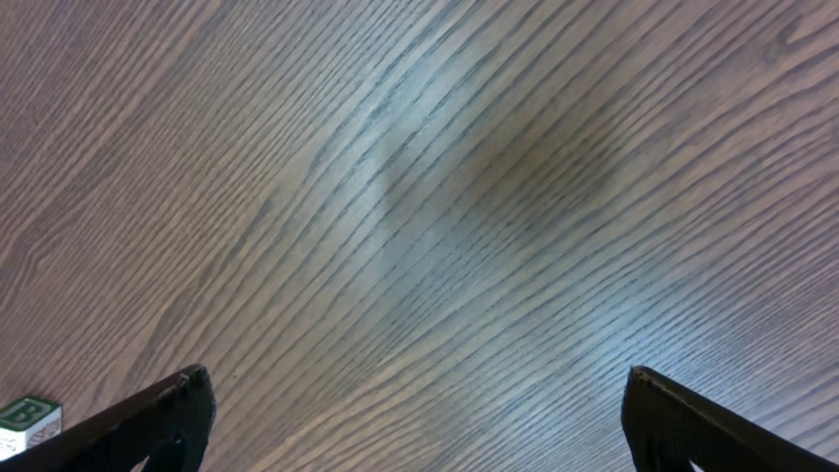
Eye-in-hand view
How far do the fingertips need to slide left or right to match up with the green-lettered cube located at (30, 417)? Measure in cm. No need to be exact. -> It's 27 cm to the left.
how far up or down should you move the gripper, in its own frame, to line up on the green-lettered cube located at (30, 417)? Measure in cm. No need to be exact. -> Shift 17 cm down.
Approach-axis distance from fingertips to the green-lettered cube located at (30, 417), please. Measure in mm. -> About 144 mm along the axis.
